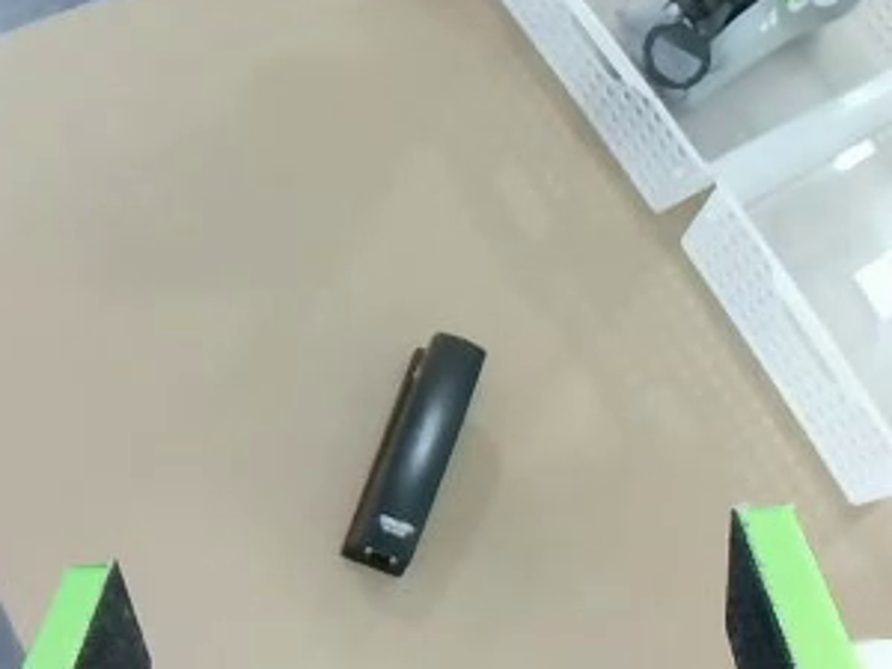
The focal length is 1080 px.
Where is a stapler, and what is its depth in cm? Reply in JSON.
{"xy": [411, 453], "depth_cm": 51.0}
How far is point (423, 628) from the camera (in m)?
0.515
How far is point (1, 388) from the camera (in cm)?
52.8
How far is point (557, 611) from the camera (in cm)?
53.0
